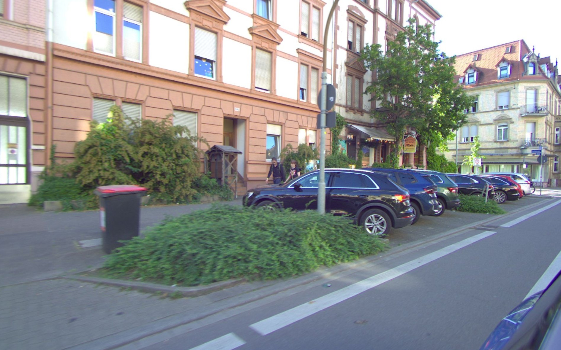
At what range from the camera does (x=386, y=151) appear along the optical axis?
75.4 feet

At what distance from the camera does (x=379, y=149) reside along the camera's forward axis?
70.7 feet

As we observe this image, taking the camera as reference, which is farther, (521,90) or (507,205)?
(521,90)

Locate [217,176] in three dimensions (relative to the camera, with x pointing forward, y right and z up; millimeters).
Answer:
(12334, -2659, -64)

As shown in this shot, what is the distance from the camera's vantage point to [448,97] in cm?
1751

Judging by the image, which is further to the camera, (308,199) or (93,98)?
(93,98)

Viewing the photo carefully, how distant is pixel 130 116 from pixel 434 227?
10.4 metres

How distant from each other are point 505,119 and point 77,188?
44.1 m

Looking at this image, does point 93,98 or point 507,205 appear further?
point 507,205

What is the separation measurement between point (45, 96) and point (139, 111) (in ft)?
9.29

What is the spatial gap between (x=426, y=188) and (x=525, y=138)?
1440 inches

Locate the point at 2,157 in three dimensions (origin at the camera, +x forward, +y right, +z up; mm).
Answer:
(8789, -8410, 508)

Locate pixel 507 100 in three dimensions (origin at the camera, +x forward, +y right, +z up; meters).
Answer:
(36.37, 27.70, 8.78)

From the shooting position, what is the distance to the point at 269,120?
1516 centimetres

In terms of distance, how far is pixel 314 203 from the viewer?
7.19 metres

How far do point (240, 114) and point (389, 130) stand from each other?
9.73 m

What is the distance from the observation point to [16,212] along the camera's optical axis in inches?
303

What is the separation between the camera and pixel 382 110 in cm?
2116

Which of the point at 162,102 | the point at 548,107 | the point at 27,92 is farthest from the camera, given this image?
the point at 548,107

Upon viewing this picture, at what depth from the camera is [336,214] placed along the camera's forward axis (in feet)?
23.0

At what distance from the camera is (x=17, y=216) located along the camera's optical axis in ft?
23.3

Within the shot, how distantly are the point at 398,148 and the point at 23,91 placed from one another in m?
19.1

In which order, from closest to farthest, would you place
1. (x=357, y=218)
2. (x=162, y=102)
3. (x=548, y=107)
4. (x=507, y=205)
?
(x=357, y=218)
(x=162, y=102)
(x=507, y=205)
(x=548, y=107)
